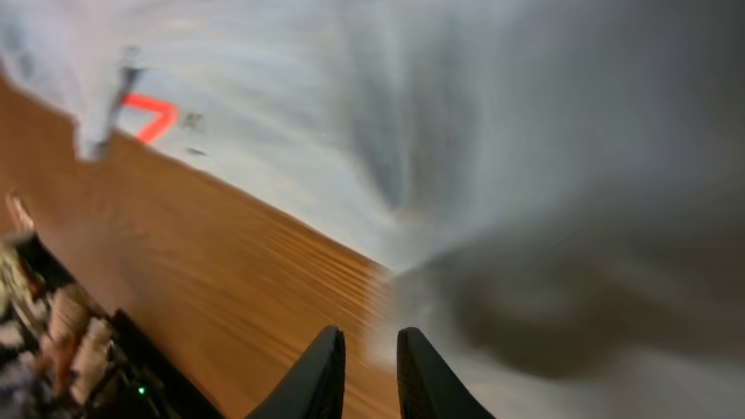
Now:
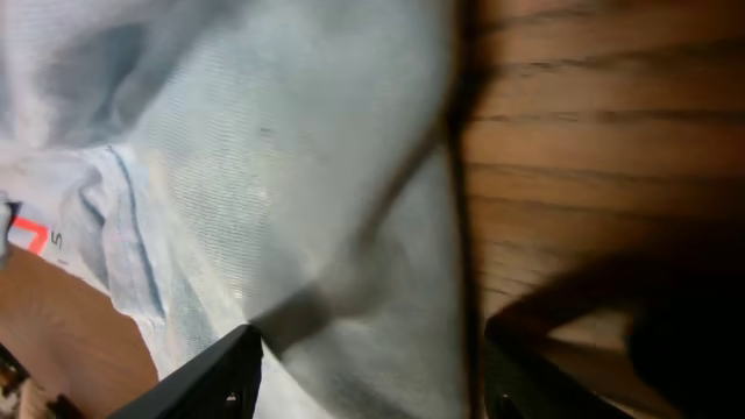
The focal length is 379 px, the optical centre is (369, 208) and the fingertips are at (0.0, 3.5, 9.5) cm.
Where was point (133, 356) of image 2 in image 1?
[245, 278]
